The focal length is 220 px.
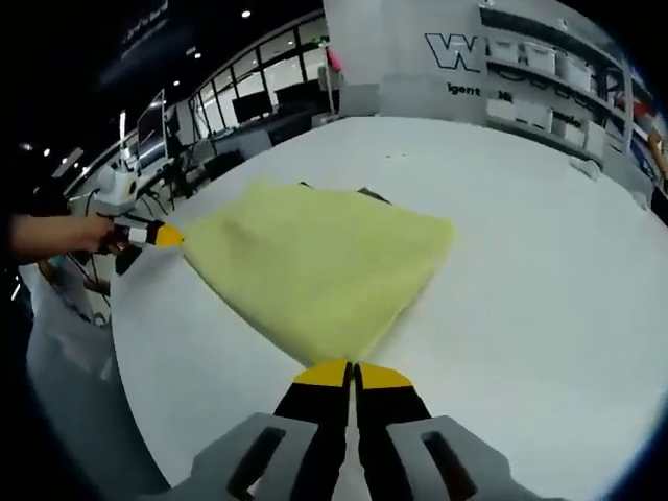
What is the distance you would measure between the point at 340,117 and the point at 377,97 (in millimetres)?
496

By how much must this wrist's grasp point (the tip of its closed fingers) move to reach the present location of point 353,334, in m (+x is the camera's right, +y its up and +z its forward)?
(-0.007, 0.005, 0.018)

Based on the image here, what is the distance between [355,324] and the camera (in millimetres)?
151

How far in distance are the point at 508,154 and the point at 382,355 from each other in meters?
0.58

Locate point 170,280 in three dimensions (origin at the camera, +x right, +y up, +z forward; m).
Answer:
(-0.258, -0.028, 0.248)

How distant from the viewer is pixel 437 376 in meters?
0.13

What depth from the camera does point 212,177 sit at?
2.29 metres

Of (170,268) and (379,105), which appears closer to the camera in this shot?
(170,268)

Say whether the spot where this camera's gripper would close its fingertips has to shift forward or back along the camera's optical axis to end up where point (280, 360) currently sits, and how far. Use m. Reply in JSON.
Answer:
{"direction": "forward", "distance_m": 0.023}

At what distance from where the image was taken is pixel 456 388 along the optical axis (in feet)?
0.38

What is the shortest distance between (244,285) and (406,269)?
156 mm

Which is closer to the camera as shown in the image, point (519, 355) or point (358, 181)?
point (519, 355)

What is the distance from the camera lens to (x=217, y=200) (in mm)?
419

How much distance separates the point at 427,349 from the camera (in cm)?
14.2

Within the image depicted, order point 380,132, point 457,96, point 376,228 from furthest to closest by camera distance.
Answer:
1. point 457,96
2. point 380,132
3. point 376,228

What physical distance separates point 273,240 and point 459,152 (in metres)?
0.44

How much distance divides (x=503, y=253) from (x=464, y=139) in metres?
0.50

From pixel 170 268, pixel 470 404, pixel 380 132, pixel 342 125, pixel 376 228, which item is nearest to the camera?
pixel 470 404

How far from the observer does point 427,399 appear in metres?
0.12

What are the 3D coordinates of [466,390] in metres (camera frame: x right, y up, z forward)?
(0.080, -0.086, 0.113)

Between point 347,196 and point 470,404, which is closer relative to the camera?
point 470,404

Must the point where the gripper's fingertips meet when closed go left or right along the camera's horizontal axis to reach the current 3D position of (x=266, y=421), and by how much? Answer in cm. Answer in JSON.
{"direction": "left", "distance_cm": 3.7}

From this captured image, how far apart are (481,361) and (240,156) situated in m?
2.73

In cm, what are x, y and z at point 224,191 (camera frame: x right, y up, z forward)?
(-29.0, 16.7, 45.2)

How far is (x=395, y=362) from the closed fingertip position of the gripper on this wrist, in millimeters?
30

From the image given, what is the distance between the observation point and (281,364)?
0.488 ft

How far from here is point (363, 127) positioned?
70.4 cm
